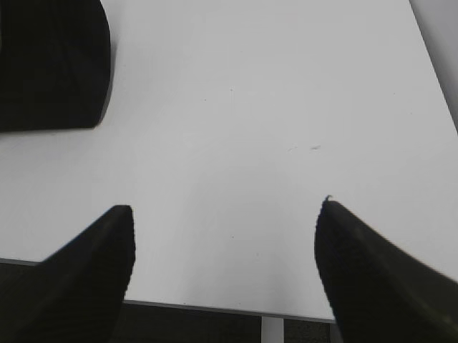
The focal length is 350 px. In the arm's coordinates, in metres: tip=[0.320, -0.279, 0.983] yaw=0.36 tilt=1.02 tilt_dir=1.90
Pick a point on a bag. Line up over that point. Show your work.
Bag: pixel (50, 65)
Where the gripper would land: (210, 325)
Gap right in the image ≈ -0.148 m
Gap up in the image ≈ 0.203 m
Image right, in the arm's axes = (cos(yaw), sin(yaw)) = (cos(0.36), sin(0.36)) = (0.936, 0.352)
Image up, in the arm's axes = (-sin(yaw), cos(yaw)) = (-0.352, 0.936)
Move = gap right × image right + gap up × image up = -0.148 × (0.936, 0.352) + 0.203 × (-0.352, 0.936) = (-0.210, 0.138) m
New position = tip + move = (0.320, -0.279) + (-0.210, 0.138) = (0.110, -0.141) m
Length of the move = √((-0.210)² + 0.138²) = 0.251 m
Lined up already (within 0.02 m)? 0.251 ≥ 0.02, so no
